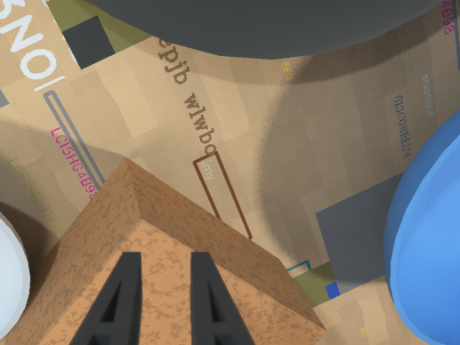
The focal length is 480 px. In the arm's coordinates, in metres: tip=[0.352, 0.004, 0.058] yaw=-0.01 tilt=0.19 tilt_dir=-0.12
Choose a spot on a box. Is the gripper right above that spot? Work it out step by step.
Box: at (165, 249)
Spot straight below the gripper: (122, 125)
Gap right in the picture ≈ 0.008 m
Gap up in the picture ≈ -0.028 m
Picture right, in the arm's axes = (cos(yaw), sin(yaw)) = (cos(-0.01), sin(-0.01)) = (1.000, -0.010)
Picture up, in the arm's axes = (-sin(yaw), cos(yaw)) = (0.010, 1.000)
Move = gap right * picture right + gap up * picture up = 0.008 * (1.000, -0.010) + (-0.028) * (0.010, 1.000) = (0.008, -0.028) m
Target = tip + move = (0.352, 0.004) + (0.008, -0.028) = (0.360, -0.024) m
Distance to move = sqrt(0.008^2 + (-0.028)^2) = 0.029 m
Lined up (within 0.02 m)? 0.029 >= 0.02, so no
